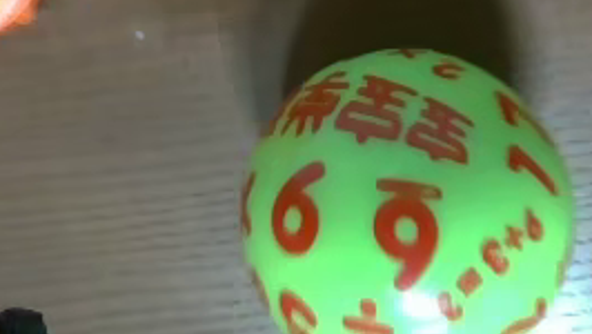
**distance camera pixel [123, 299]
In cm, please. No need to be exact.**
The depth is 20 centimeters.

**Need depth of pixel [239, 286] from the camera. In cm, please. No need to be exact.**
The camera is 20 centimeters from pixel [239, 286].

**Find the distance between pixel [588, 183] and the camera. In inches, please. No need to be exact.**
I'd estimate 7 inches.

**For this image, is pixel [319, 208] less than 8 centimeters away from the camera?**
No

